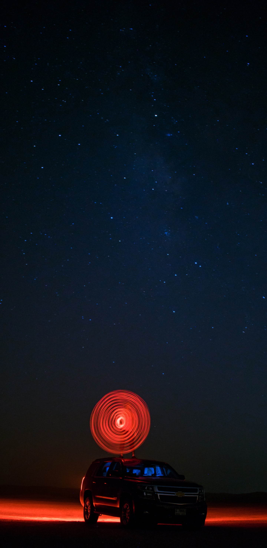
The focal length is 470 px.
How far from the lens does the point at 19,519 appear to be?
13250 mm

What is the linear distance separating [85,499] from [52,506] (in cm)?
1320

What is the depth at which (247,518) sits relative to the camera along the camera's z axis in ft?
57.8

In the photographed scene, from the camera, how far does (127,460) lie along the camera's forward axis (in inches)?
476

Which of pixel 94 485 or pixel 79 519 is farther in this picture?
pixel 79 519

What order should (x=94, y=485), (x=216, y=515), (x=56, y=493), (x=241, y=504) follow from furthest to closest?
(x=56, y=493) > (x=241, y=504) > (x=216, y=515) > (x=94, y=485)

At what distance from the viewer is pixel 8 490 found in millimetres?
58094

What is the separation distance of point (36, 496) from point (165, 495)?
3803 centimetres

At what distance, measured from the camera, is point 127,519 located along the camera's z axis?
1059 centimetres

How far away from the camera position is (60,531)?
9.93 metres

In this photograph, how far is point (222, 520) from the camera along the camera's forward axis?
50.9 ft

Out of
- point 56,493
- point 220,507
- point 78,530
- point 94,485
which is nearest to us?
point 78,530

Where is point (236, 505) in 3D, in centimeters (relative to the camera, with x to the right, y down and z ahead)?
(773, 1743, 3569)

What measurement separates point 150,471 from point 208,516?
8.19 m

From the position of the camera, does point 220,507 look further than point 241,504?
No

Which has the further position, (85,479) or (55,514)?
(55,514)

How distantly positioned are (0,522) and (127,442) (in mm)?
13432

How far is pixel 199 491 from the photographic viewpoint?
442 inches

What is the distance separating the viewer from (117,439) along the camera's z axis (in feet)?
79.6

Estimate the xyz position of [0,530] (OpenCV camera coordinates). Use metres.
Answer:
(-2.71, 5.23, 9.65)

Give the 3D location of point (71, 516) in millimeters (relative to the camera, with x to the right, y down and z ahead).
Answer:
(-2169, 8511, 16641)

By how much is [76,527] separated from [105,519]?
3.98 m

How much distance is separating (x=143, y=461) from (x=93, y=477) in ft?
4.95
